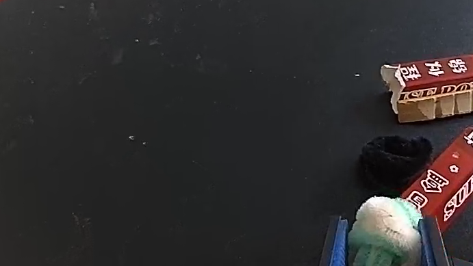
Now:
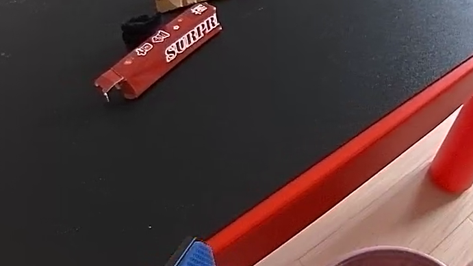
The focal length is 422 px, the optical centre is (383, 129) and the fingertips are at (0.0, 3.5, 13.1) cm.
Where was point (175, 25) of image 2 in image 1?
[451, 165]
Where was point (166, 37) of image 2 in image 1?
[444, 185]
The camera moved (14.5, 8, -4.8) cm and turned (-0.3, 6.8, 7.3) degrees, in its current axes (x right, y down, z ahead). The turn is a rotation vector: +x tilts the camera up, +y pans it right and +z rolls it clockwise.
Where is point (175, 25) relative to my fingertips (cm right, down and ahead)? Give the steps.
In image 1: (451, 165)
Lens distortion: too large to triangulate
Depth: about 24.4 cm
Right of the camera: about -13.5 cm
Down from the camera: about -6.7 cm
From the fingertips = (right, down, depth) - fingertips = (-13.5, -6.7, 24.4) - (0.0, 3.5, 13.1) = (-13.5, -10.2, 11.3) cm
Between the fingers? no
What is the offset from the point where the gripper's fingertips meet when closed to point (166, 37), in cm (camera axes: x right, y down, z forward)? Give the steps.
In image 1: (444, 185)
Lens distortion: too large to triangulate
Depth: about 23.8 cm
Right of the camera: about -13.7 cm
Down from the camera: about -5.8 cm
From the fingertips = (right, down, depth) - fingertips = (-13.7, -5.8, 23.8) - (0.0, 3.5, 13.1) = (-13.7, -9.3, 10.7) cm
Between the fingers? no
